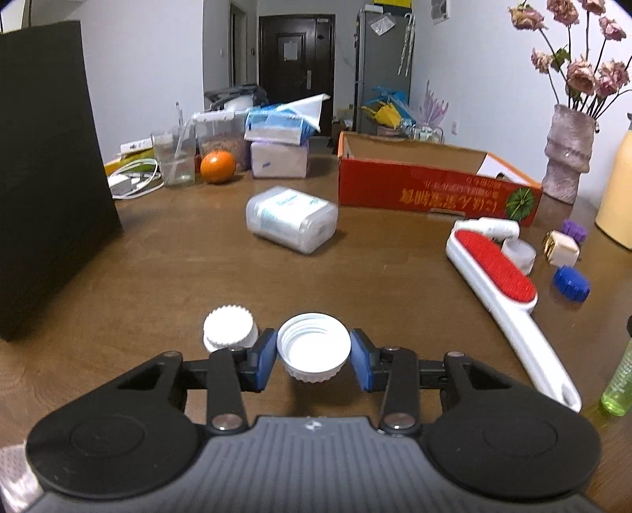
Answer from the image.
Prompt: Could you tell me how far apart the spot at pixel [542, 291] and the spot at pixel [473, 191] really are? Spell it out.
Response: One hundred seventy-five millimetres.

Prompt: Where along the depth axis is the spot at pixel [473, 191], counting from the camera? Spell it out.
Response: Three hundred sixty-five millimetres.

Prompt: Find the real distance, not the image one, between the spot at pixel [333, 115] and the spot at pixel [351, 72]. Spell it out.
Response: Seven hundred seventy-seven millimetres.

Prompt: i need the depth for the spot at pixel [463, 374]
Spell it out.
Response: Eighty-one millimetres.

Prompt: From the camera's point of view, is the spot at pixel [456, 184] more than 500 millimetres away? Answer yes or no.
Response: No.

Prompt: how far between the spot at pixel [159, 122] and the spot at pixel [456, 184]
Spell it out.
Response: Two thousand eight hundred fifty-two millimetres.

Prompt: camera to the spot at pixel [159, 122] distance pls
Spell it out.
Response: Two thousand three hundred eleven millimetres.

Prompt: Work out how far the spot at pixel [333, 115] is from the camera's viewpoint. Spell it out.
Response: Four thousand two hundred fifty-eight millimetres.

